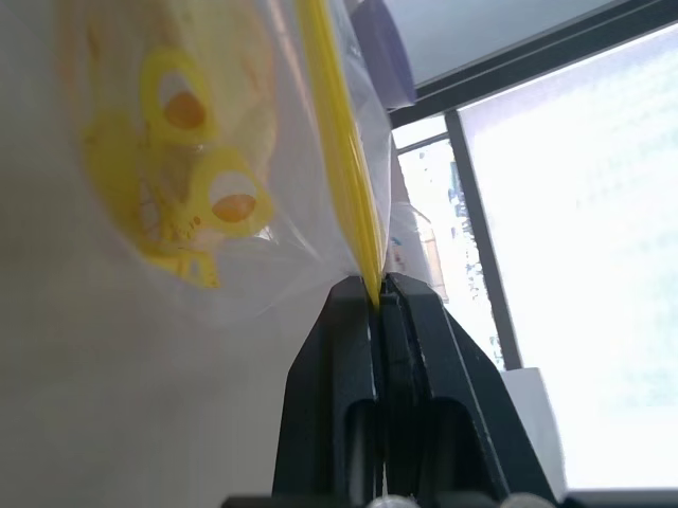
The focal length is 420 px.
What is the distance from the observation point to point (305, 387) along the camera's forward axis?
0.063 meters

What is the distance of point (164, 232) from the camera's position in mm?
140

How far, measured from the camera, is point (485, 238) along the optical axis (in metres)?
0.927

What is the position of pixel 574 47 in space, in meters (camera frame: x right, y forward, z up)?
(0.487, 0.833, 0.415)

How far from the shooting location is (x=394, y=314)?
73mm

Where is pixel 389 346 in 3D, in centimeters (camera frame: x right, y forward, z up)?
(0.9, 6.8, -1.5)

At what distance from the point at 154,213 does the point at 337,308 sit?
0.090 meters

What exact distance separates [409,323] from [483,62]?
994mm

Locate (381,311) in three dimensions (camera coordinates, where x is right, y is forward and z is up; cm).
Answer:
(0.9, 7.5, -1.1)

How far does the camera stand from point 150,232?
0.139 metres

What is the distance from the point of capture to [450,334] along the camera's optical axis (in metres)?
0.068

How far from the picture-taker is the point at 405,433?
6.3cm

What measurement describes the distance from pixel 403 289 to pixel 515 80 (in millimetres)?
962

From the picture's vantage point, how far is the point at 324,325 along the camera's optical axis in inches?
2.84

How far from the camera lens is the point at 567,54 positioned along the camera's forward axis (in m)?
0.839
